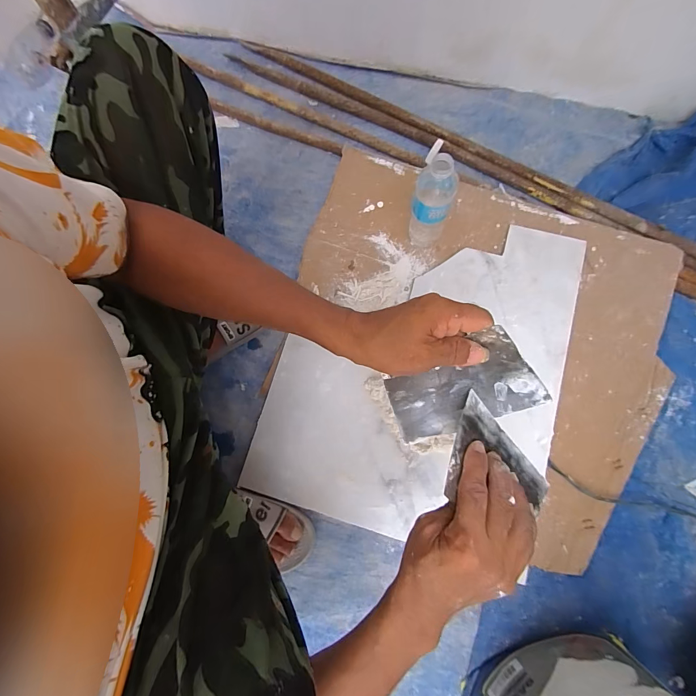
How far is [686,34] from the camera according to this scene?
64.6 centimetres

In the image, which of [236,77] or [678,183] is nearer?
[678,183]

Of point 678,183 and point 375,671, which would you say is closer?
point 375,671

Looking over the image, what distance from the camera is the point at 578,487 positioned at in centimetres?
56.2

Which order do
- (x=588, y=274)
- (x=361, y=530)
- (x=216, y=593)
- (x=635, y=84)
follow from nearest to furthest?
(x=216, y=593)
(x=361, y=530)
(x=588, y=274)
(x=635, y=84)

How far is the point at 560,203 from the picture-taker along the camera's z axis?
2.295ft

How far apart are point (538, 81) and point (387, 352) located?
872mm

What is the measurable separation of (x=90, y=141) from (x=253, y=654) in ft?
1.48

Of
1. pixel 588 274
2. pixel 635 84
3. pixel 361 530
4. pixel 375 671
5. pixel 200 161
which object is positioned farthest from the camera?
pixel 635 84

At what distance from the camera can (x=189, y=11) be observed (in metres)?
0.83

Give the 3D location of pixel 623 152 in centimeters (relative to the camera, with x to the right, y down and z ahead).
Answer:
(58.2, -41.3, 73.6)

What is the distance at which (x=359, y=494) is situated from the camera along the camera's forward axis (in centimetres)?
58.3

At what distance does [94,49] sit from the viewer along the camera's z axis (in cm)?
32.3

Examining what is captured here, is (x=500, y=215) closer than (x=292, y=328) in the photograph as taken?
No

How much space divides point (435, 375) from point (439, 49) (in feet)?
2.76

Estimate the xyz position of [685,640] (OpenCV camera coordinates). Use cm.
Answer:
(51.3, 44.4, 53.0)

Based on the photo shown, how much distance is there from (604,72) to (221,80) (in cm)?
84.6

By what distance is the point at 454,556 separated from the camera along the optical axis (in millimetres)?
264

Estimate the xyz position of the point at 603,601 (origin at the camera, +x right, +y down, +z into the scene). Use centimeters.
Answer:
(39.4, 39.0, 53.8)

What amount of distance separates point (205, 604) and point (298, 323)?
0.21m

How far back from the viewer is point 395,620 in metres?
0.29

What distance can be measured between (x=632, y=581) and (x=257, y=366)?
71.0 centimetres

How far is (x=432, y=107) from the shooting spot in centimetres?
80.5
